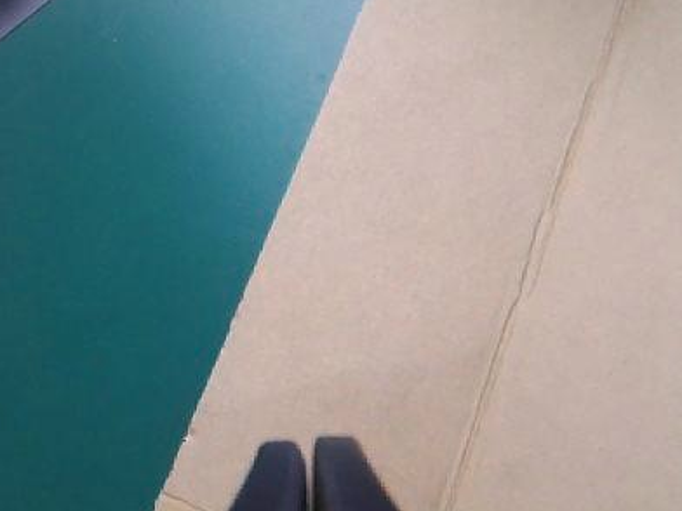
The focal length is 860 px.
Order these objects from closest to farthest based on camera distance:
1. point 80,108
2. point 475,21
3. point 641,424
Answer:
point 641,424
point 475,21
point 80,108

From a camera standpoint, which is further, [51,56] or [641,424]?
[51,56]

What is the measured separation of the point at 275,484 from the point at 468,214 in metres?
0.248

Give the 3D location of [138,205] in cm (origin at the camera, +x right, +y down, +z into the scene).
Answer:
(-9.9, -2.4, 41.8)

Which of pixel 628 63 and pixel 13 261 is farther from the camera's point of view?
pixel 13 261

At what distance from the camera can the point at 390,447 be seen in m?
0.311

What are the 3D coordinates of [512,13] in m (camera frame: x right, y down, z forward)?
(0.070, -0.100, 0.364)

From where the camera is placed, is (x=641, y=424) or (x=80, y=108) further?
(x=80, y=108)

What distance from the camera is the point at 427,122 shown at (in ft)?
1.171

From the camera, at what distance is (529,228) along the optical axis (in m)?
0.329

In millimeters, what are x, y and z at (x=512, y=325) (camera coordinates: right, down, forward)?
(62, 26, 316)

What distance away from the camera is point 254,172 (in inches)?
15.68

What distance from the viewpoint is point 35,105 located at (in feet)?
1.556

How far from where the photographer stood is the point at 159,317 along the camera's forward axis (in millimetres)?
388

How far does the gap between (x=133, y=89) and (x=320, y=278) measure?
6.86 inches

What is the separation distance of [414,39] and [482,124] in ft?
0.177

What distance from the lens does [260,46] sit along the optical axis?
1.401ft

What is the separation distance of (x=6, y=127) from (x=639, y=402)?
1.186ft

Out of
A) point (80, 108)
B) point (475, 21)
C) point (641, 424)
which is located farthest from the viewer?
point (80, 108)

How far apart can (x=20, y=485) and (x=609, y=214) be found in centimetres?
27.8

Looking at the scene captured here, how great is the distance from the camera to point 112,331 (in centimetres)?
39.6

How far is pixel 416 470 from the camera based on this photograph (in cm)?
30.5

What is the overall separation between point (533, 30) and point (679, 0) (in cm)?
5.5
